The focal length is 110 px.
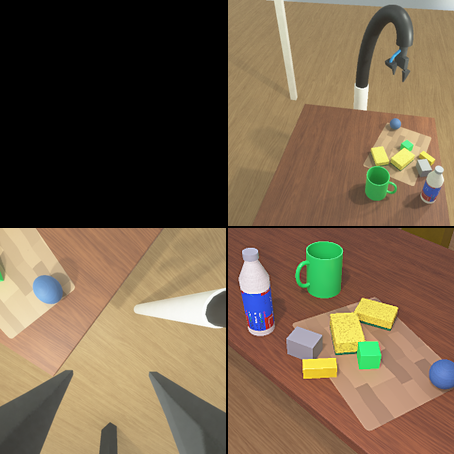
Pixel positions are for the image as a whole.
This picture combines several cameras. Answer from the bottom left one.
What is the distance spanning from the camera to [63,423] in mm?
1535

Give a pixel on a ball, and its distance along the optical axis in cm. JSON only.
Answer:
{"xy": [47, 289], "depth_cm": 21.3}

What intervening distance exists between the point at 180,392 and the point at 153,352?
1.24 metres

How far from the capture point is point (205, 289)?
1064 mm

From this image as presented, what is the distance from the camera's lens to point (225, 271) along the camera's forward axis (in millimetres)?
1022

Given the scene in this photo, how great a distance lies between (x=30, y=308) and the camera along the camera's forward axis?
0.903 ft

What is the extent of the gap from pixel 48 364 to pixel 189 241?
54.82 inches

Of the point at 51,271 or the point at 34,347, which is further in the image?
the point at 34,347

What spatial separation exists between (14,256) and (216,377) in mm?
1908

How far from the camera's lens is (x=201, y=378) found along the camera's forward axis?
1333 mm

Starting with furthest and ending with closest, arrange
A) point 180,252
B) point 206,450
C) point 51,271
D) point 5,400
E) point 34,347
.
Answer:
point 5,400
point 180,252
point 34,347
point 51,271
point 206,450

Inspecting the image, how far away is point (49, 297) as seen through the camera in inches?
8.77

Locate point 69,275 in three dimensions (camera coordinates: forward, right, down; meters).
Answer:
(0.256, -0.106, -0.156)

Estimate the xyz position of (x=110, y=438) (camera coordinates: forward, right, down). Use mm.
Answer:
(1334, -40, 1193)

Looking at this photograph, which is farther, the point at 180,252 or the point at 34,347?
the point at 180,252

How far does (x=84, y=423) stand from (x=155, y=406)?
40.26 inches

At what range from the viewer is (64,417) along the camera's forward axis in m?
1.50

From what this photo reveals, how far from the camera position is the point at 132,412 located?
1480mm
